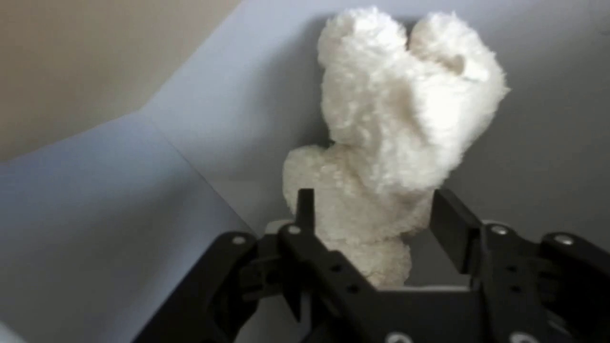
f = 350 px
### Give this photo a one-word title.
Plushie

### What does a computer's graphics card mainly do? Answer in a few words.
Renders images for display

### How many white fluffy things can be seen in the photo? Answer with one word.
One

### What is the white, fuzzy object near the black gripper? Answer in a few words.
A soft stuffed toy

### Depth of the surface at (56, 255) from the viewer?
About 172 millimeters

